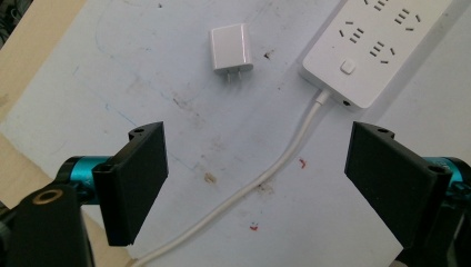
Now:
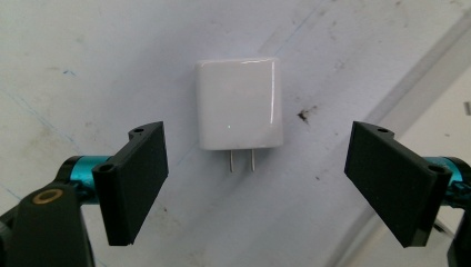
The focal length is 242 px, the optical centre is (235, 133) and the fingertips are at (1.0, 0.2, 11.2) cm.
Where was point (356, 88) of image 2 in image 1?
[293, 38]
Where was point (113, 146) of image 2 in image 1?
[171, 83]
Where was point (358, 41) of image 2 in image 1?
[291, 15]
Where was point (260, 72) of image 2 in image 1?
[236, 30]
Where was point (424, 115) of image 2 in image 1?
[320, 39]
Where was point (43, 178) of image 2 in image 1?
[136, 104]
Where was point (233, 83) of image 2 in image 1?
[225, 37]
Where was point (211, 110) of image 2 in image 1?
[216, 50]
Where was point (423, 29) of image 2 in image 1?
[325, 4]
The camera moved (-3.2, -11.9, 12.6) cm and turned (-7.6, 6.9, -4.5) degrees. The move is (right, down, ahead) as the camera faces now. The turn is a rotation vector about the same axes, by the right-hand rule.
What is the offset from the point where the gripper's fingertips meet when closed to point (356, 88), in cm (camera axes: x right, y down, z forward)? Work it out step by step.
In image 1: (293, 38)
Lens distortion: small
With the camera's turn undone = (293, 38) rotated by (7.6, -6.9, 4.5) degrees = (274, 6)
Shift in x = 274 - 356 = -82 px
Pixels from centre = 274 - 235 = 39 px
Depth = (focal length · move right - pixels from centre · move ahead) / shift = (242 · (-3.2) - 39 · 12.6) / (-82) = (-774.4 - 491.4) / (-82) = -1265.8 / (-82) = 15.4 cm
Right of the camera = (x - centre x) · depth / focal length = (356 - 235) · 15.4 / 242 = 7.7 cm
Down from the camera = (y - centre y) · depth / focal length = (88 - 133) · 15.4 / 242 = -2.9 cm
Offset = (right, down, depth) - fingertips = (7.7, -2.9, 15.4) - (1.0, 0.2, 11.2) = (6.7, -3.1, 4.2) cm
Between the fingers? no
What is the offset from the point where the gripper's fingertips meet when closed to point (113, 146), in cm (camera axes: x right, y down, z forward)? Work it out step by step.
In image 1: (171, 83)
Lens distortion: small
With the camera's turn undone = (171, 83) rotated by (7.6, -6.9, 4.5) degrees = (141, 39)
Shift in y = 39 - 146 = -107 px
Pixels from centre = 39 - 133 = -94 px
Depth = (focal length · move down - pixels from centre · move ahead) / shift = (242 · (-11.9) - (-94) · 12.6) / (-107) = (-2879.8 - (-1184.4)) / (-107) = -1695.4 / (-107) = 15.8 cm
Right of the camera = (x - centre x) · depth / focal length = (113 - 235) · 15.8 / 242 = -8.0 cm
Down from the camera = (y - centre y) · depth / focal length = (146 - 133) · 15.8 / 242 = 0.8 cm
Offset = (right, down, depth) - fingertips = (-8.0, 0.8, 15.8) - (1.0, 0.2, 11.2) = (-9.0, 0.6, 4.6) cm
Between the fingers? no
